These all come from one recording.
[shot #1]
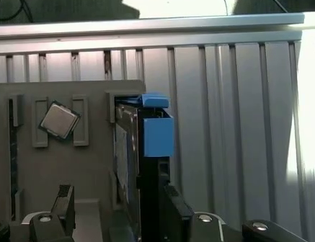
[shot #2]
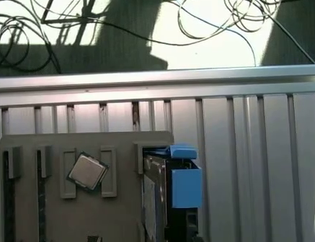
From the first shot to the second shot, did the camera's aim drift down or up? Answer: up
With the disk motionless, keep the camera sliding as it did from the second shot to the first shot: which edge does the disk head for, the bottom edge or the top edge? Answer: the top edge
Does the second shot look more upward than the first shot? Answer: yes
